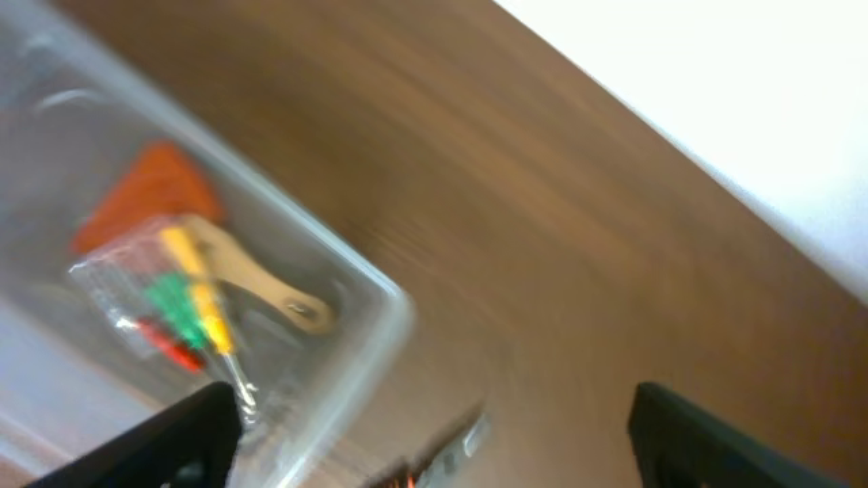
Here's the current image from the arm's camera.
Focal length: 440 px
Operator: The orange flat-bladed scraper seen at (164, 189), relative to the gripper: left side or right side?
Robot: Left.
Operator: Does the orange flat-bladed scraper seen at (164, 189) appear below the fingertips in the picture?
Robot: No.
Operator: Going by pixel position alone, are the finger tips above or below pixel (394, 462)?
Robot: Above.
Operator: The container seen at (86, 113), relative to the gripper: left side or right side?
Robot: Left.
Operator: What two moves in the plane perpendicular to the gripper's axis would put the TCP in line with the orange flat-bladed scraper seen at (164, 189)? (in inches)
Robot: Left: 8.0 in / down: 1.1 in.
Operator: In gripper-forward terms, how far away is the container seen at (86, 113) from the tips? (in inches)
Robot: ~10.3 in.
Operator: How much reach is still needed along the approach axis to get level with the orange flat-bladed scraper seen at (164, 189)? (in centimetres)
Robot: ~24.4 cm.
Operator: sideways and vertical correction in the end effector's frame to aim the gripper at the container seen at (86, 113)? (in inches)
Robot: Left: 10.2 in / up: 1.0 in.
